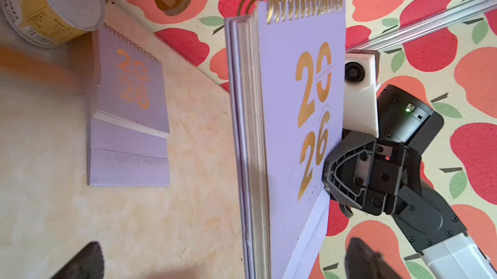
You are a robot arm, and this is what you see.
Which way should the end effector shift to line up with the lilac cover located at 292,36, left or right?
right
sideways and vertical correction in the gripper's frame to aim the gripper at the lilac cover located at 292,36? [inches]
right by 1.2, then up by 2.4
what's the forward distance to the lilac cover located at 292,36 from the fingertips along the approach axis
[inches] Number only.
2.1
